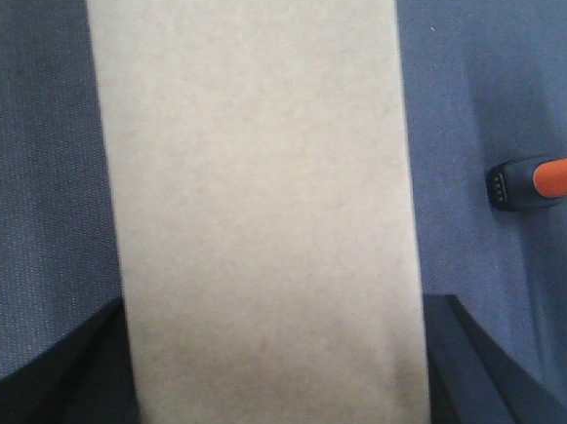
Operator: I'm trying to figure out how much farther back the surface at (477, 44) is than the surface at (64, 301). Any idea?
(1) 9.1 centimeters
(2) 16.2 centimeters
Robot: (2) 16.2 centimeters
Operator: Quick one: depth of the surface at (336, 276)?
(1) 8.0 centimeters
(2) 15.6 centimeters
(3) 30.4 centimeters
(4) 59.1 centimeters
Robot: (1) 8.0 centimeters
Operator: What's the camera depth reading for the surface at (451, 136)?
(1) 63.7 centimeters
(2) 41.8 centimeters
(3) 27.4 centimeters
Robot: (2) 41.8 centimeters
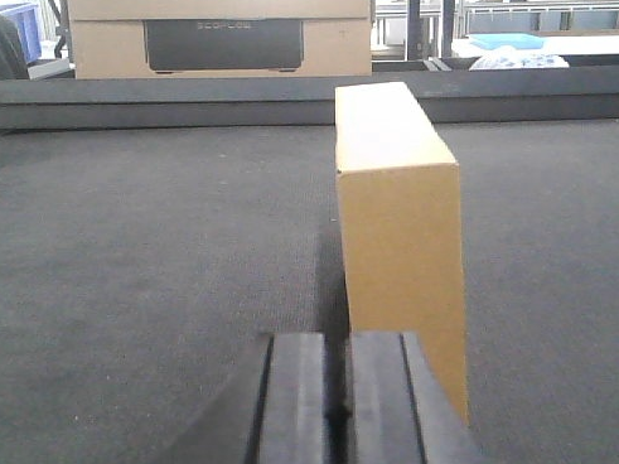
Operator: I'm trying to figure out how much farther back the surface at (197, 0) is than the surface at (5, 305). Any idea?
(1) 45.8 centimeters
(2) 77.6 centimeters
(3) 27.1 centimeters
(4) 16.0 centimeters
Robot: (1) 45.8 centimeters
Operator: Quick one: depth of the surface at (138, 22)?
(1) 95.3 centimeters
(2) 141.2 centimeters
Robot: (1) 95.3 centimeters
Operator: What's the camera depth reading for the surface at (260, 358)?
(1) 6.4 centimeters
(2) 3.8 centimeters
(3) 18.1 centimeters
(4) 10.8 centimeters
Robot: (4) 10.8 centimeters
